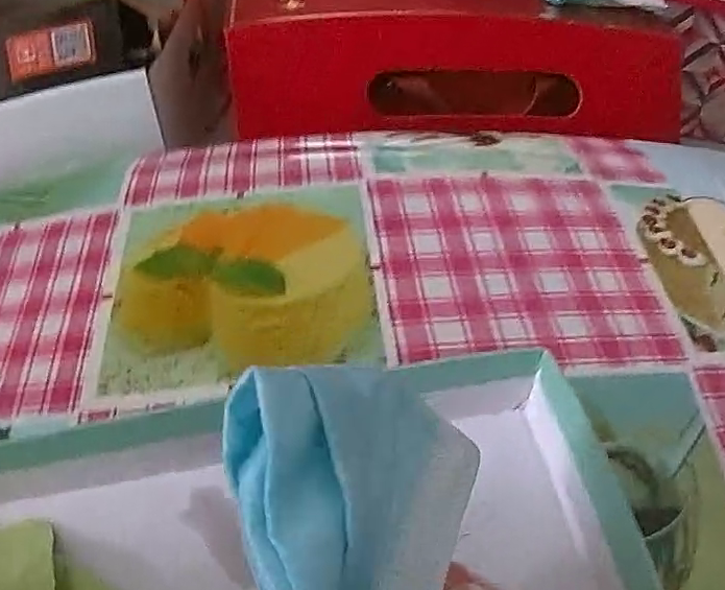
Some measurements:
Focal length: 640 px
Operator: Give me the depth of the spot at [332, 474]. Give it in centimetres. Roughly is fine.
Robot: roughly 11 cm
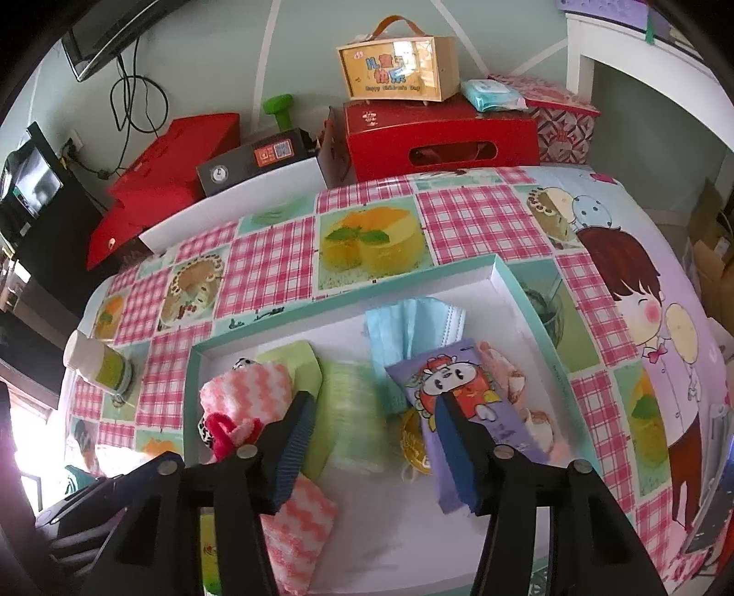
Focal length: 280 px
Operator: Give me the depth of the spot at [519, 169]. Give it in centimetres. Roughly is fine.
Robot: roughly 31 cm
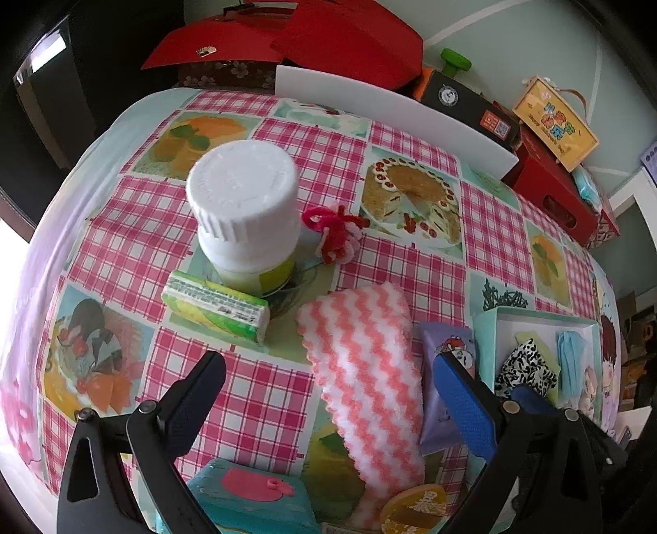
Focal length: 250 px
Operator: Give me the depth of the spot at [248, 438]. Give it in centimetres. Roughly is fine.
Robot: roughly 14 cm
